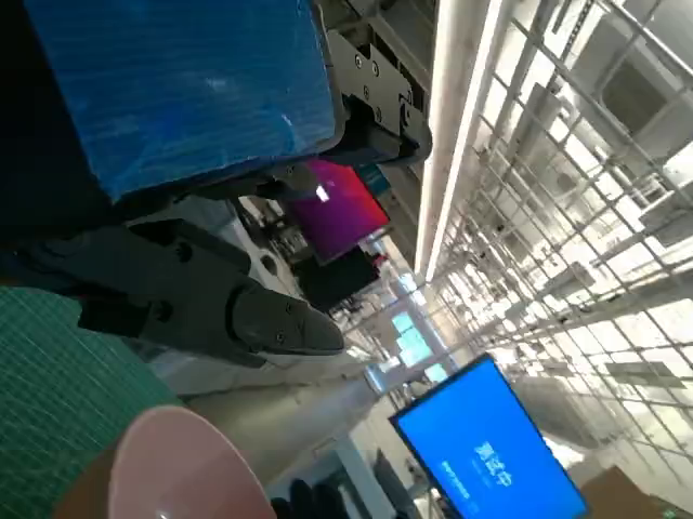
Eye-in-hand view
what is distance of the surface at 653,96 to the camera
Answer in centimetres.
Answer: Somewhere near 259 centimetres.
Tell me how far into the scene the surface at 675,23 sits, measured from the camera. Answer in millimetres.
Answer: The surface at 675,23 sits about 2213 millimetres away.
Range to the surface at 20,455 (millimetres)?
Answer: Around 280 millimetres.
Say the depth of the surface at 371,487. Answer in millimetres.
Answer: 998 millimetres.
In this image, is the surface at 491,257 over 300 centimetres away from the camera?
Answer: Yes
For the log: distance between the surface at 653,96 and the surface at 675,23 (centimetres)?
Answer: I get 47 centimetres.
